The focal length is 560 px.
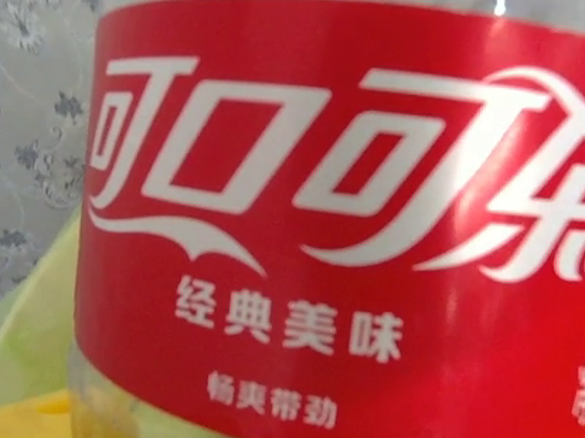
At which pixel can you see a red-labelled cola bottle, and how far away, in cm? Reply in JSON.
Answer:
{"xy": [359, 227], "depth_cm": 4.9}

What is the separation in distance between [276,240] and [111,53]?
0.030 m

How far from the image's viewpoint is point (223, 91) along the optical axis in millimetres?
51

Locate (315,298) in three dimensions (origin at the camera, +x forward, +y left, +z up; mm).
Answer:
(49, -2, -7)

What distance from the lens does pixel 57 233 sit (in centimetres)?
30.2

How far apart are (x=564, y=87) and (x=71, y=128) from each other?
247 mm

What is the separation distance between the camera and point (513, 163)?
49 millimetres

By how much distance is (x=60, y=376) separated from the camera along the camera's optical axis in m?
0.167

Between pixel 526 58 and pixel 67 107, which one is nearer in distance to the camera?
pixel 526 58

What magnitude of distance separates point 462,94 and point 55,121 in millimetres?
240

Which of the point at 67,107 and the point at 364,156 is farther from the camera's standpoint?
the point at 67,107

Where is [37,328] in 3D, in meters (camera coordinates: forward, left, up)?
(0.162, 0.074, -0.032)

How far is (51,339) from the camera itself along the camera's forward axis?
16.5cm

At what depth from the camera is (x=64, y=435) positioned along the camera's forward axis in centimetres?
7.1

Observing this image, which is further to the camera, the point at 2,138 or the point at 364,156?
the point at 2,138

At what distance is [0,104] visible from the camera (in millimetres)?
235

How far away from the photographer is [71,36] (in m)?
0.227
